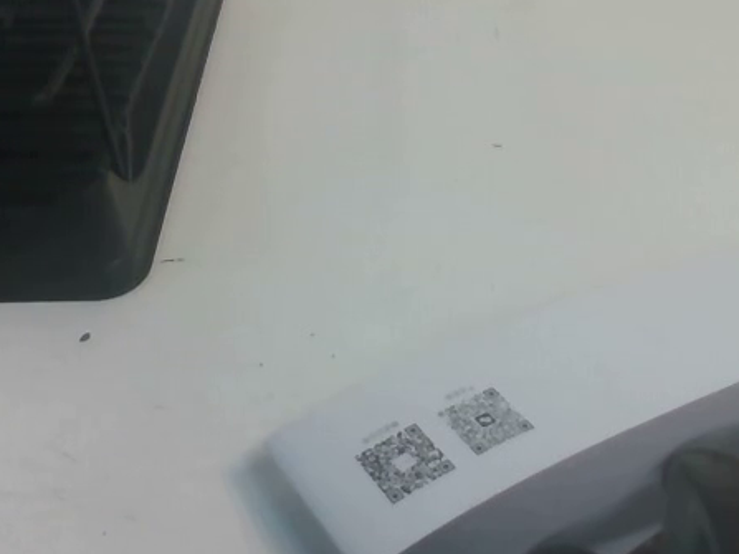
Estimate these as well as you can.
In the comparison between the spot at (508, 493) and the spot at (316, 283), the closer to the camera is the spot at (508, 493).
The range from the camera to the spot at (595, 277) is 355 millimeters.
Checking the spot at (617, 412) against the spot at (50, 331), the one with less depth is the spot at (617, 412).
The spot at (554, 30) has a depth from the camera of 517 millimeters.
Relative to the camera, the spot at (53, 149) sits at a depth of 356 millimeters.
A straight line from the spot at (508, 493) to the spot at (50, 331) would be 172 millimeters long.
